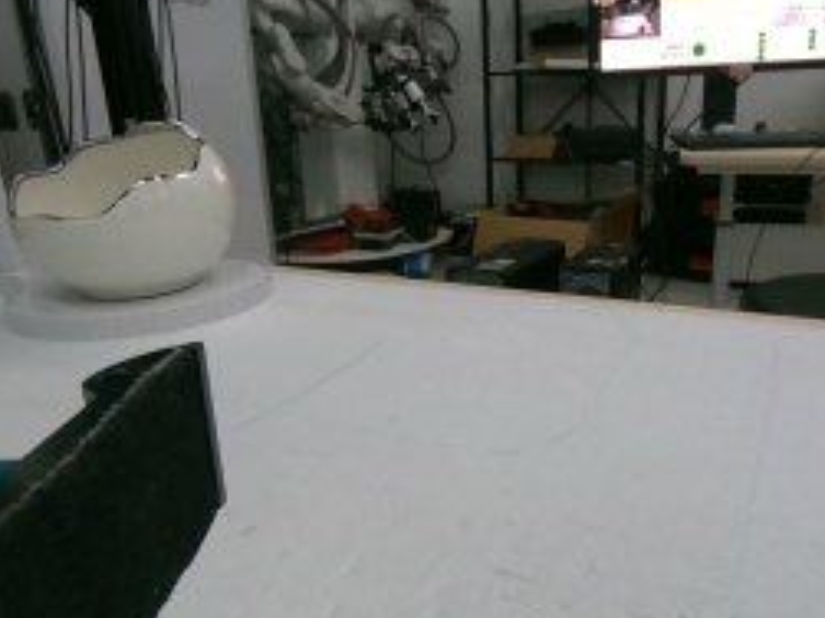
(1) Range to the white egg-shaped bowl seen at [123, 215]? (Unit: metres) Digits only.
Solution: 0.409
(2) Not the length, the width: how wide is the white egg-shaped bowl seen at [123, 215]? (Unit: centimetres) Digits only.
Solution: 12.5
